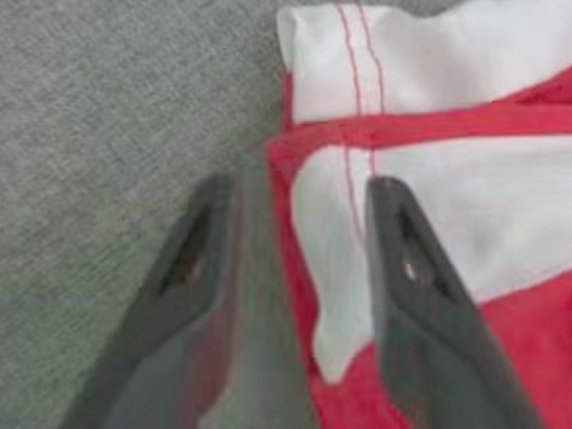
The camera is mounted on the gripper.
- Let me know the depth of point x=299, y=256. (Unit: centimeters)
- 13.2 centimeters
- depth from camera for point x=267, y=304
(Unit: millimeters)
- 140 millimeters
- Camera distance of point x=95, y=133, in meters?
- 0.133 meters
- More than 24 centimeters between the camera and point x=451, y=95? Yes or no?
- No
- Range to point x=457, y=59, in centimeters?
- 13.8 centimeters
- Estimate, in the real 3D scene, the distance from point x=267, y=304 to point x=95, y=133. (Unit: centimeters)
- 4.6 centimeters
